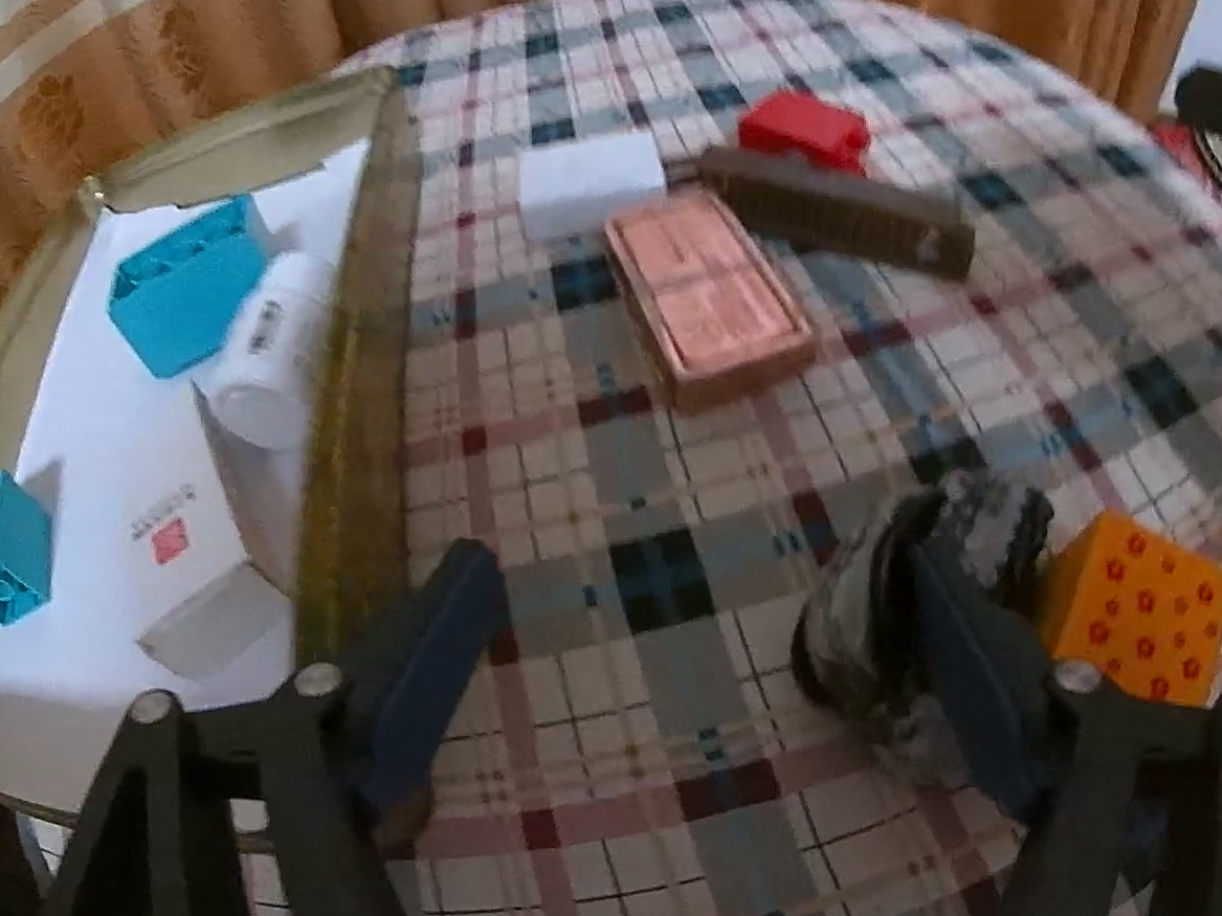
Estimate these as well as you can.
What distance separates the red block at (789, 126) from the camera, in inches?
8.4 in.
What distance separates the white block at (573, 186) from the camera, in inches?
8.3 in.
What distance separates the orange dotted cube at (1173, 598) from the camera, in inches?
3.8 in.
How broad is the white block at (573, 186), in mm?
51 mm.
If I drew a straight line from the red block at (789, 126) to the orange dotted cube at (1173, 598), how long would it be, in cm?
18.9 cm.
